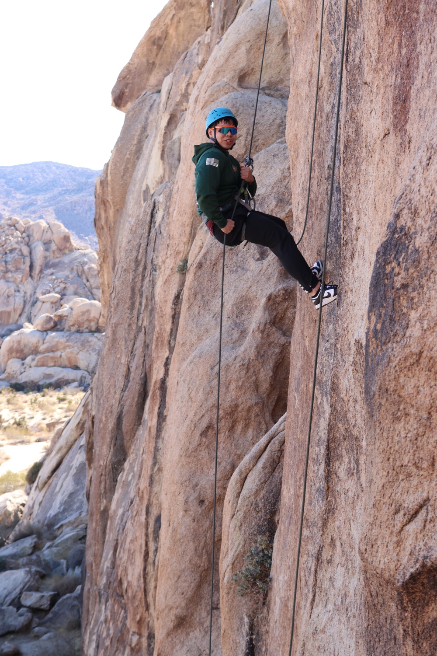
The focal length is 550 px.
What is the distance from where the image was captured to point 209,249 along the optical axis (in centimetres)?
802

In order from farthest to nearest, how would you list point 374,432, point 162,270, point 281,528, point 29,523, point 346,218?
1. point 29,523
2. point 162,270
3. point 281,528
4. point 346,218
5. point 374,432

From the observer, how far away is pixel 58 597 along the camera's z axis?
42.8 feet

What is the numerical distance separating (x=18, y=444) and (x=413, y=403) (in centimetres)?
2900

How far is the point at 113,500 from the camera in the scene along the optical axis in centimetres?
1039

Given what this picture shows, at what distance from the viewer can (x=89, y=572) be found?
1133 centimetres

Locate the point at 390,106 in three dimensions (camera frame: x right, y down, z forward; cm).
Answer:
(110, -142, 350)

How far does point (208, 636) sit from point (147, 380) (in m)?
4.93

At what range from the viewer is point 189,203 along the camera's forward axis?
29.0ft

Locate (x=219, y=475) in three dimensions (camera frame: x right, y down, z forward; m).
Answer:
(0.01, 1.83, 6.78)

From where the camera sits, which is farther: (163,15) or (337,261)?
(163,15)

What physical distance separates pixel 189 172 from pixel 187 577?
6157mm

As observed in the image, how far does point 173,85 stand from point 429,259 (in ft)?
47.2

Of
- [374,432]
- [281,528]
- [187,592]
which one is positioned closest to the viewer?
[374,432]

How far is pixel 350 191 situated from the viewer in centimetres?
403

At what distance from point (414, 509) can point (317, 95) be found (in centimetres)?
337

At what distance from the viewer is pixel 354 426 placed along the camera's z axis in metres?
3.58

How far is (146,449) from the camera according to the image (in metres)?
8.79

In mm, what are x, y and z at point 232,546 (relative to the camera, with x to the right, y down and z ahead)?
(142, 2188, 5477)

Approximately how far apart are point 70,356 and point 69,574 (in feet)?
85.2

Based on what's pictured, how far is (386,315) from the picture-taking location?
3084 millimetres

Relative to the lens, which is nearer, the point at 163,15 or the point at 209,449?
the point at 209,449

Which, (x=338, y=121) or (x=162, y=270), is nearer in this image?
(x=338, y=121)
